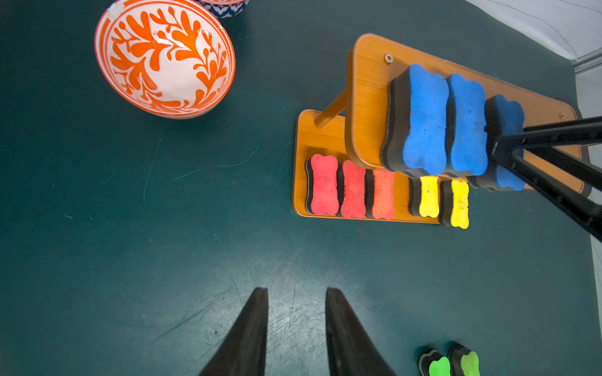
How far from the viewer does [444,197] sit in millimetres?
324

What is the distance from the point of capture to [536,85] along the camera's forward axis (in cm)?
47.5

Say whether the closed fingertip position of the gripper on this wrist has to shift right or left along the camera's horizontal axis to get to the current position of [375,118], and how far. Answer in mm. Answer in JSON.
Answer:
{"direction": "right", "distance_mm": 57}

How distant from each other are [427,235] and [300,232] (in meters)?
0.212

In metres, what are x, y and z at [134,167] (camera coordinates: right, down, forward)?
(-0.175, -0.014, 0.225)

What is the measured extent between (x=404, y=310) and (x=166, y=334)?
308 mm

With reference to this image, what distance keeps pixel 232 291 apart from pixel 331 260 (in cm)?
12.8

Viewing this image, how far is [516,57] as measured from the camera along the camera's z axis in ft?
1.519

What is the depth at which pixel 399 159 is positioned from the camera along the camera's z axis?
13.5cm

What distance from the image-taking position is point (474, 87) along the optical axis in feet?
0.525

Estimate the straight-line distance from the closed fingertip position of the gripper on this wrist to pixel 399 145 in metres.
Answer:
0.106

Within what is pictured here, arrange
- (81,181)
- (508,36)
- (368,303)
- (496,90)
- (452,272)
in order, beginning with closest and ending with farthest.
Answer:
(496,90) < (81,181) < (368,303) < (452,272) < (508,36)

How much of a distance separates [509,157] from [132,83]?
1.047 feet

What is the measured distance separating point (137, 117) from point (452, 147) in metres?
0.299

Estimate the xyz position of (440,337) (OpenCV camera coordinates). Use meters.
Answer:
(0.219, 0.223, 0.322)

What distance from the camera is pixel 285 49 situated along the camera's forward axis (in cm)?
29.4

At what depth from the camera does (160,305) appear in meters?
0.220

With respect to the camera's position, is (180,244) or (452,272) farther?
(452,272)

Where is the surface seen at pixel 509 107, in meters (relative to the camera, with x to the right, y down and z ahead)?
(0.165, -0.055, 0.164)

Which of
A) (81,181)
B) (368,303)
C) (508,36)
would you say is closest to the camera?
(81,181)

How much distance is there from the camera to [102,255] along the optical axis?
8.26 inches

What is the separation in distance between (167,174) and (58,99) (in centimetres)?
12.1

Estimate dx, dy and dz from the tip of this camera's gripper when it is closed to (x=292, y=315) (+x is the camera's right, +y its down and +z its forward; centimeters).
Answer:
(-0.7, 10.2, 16.4)

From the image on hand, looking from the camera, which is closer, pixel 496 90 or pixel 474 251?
pixel 496 90

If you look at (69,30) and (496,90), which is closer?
(496,90)

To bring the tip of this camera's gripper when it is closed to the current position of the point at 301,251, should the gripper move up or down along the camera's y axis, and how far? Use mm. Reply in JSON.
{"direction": "down", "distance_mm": 32}

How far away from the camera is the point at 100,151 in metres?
0.218
